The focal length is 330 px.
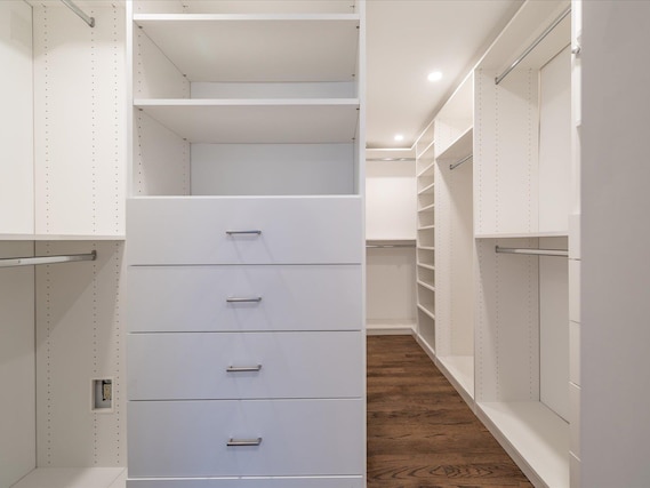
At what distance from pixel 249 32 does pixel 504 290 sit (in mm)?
1816

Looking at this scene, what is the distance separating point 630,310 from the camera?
248 millimetres

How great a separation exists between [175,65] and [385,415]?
2.10 metres

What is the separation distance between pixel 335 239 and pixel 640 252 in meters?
0.93

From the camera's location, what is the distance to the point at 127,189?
1.19 m

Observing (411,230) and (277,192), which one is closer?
(277,192)

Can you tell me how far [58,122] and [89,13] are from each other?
47 cm

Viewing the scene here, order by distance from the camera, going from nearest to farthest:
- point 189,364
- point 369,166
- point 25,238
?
1. point 25,238
2. point 189,364
3. point 369,166

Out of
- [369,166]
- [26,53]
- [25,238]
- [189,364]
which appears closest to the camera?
[25,238]

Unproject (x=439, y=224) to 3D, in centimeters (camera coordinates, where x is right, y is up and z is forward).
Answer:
(97, 16, 271)

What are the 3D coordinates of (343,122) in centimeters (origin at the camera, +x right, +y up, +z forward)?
(8, 50, 133)

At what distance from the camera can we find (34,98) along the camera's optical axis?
141 cm

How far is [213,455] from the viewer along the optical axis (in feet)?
3.77

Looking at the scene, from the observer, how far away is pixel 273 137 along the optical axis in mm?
1505

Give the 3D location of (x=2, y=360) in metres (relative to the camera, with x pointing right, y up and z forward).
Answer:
(-1.24, -0.45, 1.31)

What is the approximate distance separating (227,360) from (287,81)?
125cm

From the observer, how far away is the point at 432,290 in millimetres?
3057

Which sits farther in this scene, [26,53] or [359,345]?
[26,53]

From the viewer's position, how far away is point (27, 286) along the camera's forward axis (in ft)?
4.59

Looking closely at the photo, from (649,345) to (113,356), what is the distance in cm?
172

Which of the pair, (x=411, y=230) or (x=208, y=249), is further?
(x=411, y=230)

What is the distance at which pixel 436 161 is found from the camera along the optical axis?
105 inches

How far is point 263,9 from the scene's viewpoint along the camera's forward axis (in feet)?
4.88
